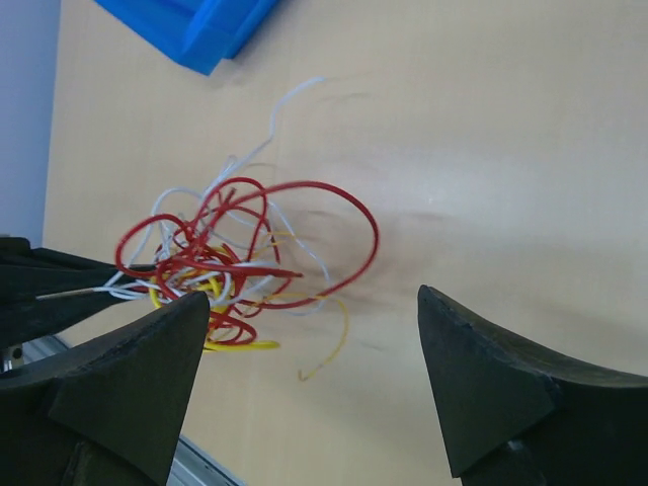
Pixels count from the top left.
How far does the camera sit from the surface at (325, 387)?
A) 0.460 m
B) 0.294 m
B
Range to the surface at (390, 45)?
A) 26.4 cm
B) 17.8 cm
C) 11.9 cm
A
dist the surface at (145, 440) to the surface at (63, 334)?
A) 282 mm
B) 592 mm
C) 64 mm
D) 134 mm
B
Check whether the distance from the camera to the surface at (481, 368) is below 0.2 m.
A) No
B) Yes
B
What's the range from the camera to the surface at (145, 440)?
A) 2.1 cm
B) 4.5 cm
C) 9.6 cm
C
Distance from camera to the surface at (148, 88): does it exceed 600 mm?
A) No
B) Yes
A
